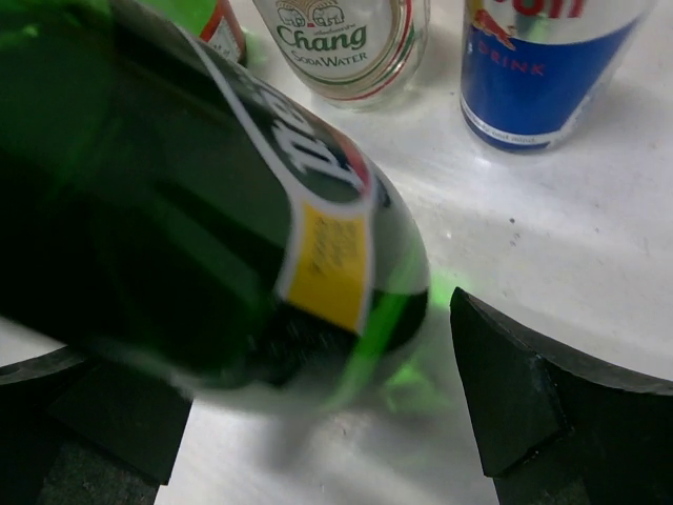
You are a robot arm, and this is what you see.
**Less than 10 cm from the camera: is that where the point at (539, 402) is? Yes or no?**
yes

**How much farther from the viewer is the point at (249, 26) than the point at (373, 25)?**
8.1 cm

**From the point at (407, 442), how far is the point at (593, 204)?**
11.4 cm

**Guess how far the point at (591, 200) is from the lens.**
15.8 cm

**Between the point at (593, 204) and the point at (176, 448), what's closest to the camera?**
the point at (176, 448)

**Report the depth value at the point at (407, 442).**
15.2 cm

